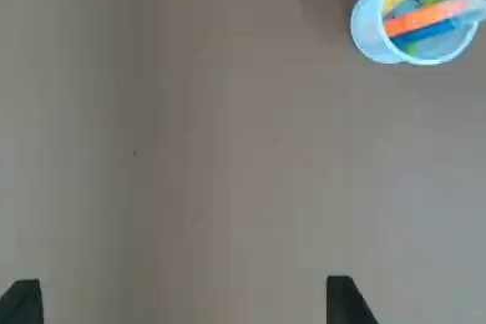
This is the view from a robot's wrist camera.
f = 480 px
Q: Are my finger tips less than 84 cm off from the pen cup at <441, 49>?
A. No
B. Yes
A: B
